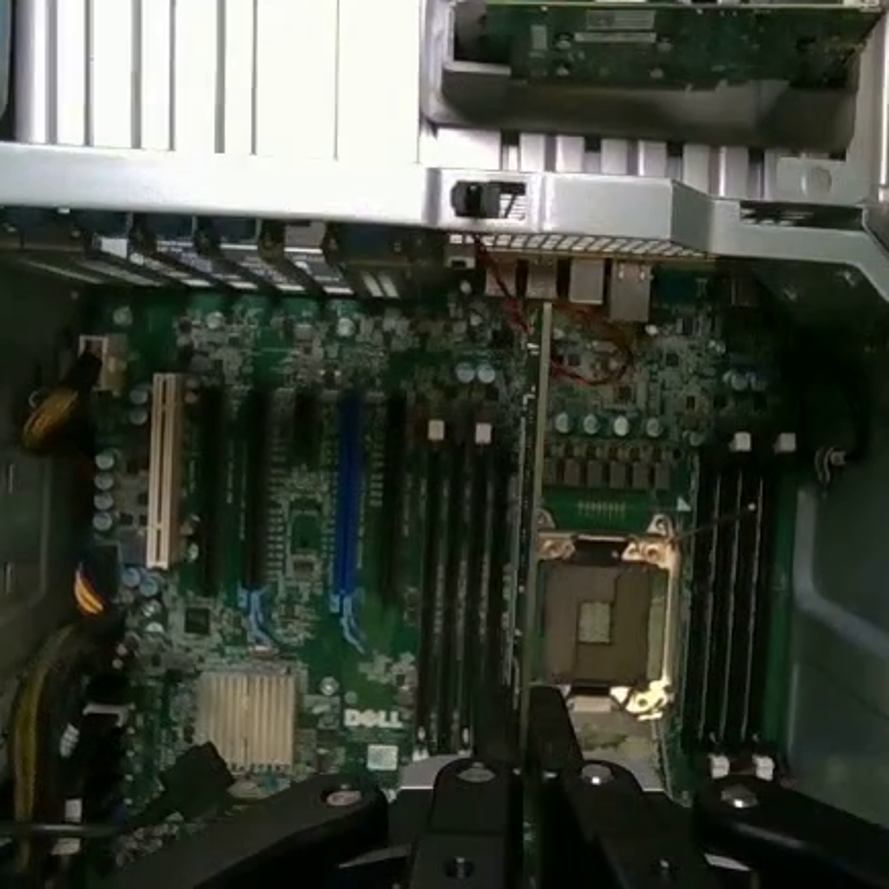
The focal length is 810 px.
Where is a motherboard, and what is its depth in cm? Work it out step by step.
Location: (315, 505)
Endpoints: (111, 553), (761, 527)
Apparent size = sqrt((761 - 111)**2 + (553 - 527)**2) = 651 px
Actual size ~ 29.8 cm
Distance = focal length * actual size / apparent size = 810 * 29.8 / 651 = 37.1 cm
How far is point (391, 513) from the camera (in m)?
0.367
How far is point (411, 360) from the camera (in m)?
0.368
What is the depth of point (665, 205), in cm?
21.7
